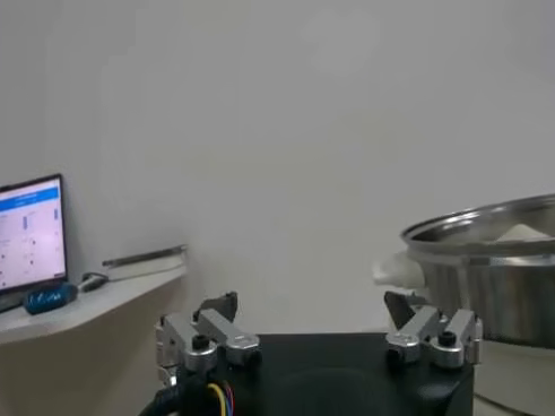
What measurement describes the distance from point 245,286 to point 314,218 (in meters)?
0.194

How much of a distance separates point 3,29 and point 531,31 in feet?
3.514

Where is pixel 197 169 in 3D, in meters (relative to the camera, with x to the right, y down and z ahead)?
(-0.161, -0.079, 0.760)

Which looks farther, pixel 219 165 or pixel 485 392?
pixel 219 165

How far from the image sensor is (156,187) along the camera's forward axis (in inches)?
30.43

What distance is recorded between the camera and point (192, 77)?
0.760m

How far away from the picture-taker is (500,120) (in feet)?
2.193

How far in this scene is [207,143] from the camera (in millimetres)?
756

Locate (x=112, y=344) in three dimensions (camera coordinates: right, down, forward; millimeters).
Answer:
(-346, 286, 787)

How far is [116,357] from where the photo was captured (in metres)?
0.786

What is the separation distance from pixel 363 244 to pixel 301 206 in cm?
14.1

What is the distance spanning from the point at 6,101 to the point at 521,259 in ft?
3.243

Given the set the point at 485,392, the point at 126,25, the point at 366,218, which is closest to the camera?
the point at 485,392

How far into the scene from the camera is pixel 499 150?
2.197ft

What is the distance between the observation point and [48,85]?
0.809 meters

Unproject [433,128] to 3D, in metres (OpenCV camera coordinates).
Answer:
(0.295, -0.150, 0.688)

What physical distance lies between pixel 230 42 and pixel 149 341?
2.074ft

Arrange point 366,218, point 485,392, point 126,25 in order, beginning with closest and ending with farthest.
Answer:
1. point 485,392
2. point 366,218
3. point 126,25

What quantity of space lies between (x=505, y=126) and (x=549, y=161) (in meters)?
0.102

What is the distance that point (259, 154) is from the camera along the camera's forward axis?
2.428 ft

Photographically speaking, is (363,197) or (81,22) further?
(81,22)

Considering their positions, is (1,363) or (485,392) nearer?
(485,392)

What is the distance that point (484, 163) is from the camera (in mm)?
674
